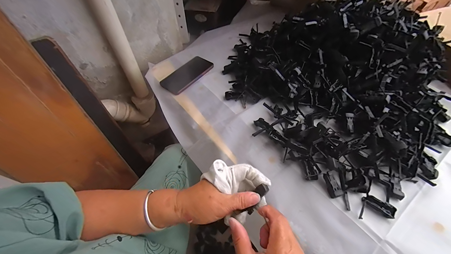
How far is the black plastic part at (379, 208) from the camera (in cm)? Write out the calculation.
Opposite edges: (360, 210), (396, 209)
Actual span parallel to the image plane ≈ 6.5 cm
Span in pixels = √((396 - 360)² + (210 - 209)²) = 36 px
Focal length ≈ 190 px
Distance from the camera = focal length · actual span / span in pixels = 190 · 6.5 / 36 = 34.3 cm
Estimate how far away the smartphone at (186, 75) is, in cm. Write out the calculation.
Opposite edges: (166, 90), (208, 60)
Actual span parallel to the image plane ≈ 15.6 cm
Span in pixels = √((208 - 166)² + (90 - 60)²) = 52 px
Distance from the camera = focal length · actual span / span in pixels = 190 · 15.6 / 52 = 57.0 cm
